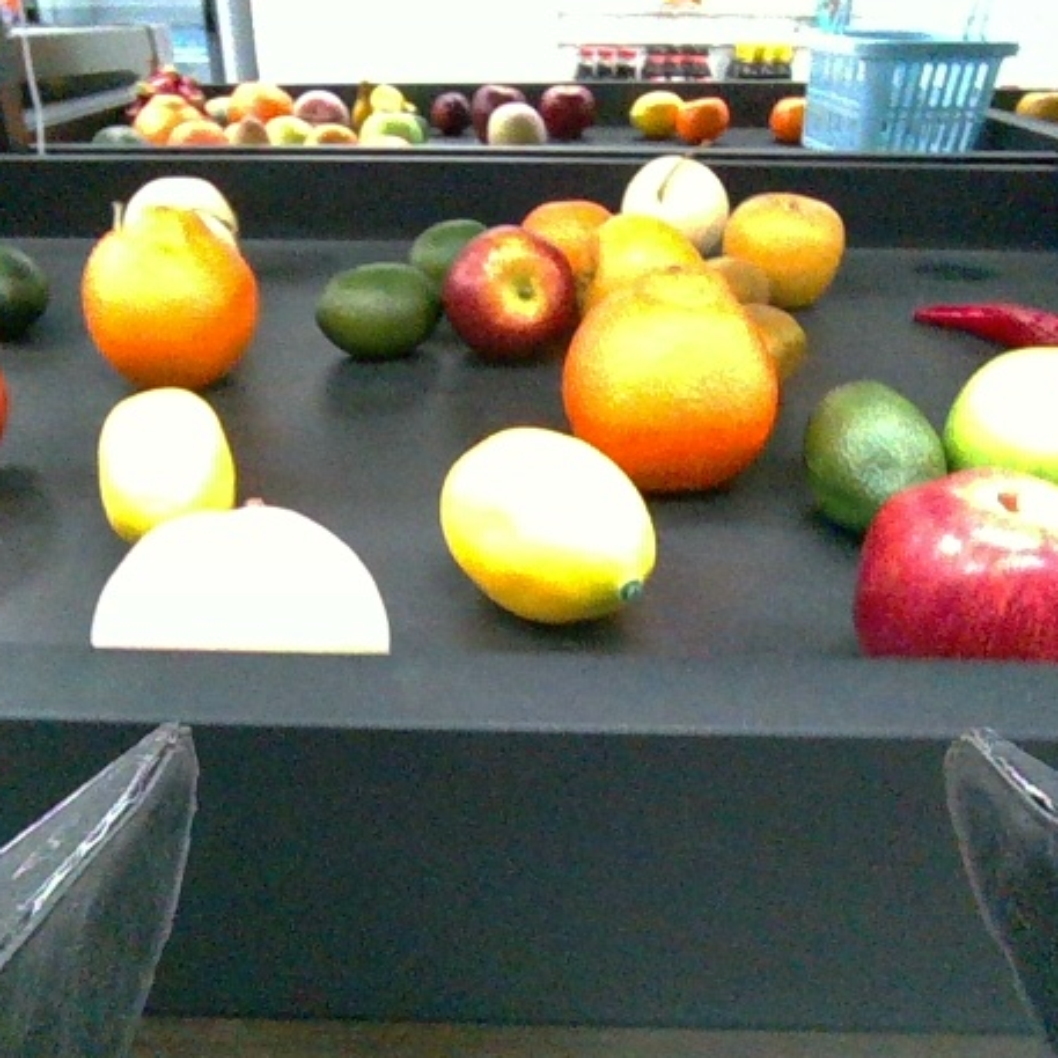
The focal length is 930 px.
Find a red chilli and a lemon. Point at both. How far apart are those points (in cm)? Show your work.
Red chilli: at (1010, 329), depth: about 59.6 cm
Lemon: at (547, 522), depth: about 30.8 cm
Offset across the image: about 34.8 cm
Depth offset = 59.6 - 30.8 = 28.8 cm
Distance = sqrt(offset across the image^2 + depth offset^2) = sqrt(34.8^2 + 28.8^2) = 45.2 cm
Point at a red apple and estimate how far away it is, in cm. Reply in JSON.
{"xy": [1001, 570], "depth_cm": 25.3}
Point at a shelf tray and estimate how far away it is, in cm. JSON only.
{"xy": [443, 362], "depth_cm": 58.2}
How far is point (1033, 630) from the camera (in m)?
0.248
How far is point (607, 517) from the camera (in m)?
0.313
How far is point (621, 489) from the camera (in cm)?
32.5
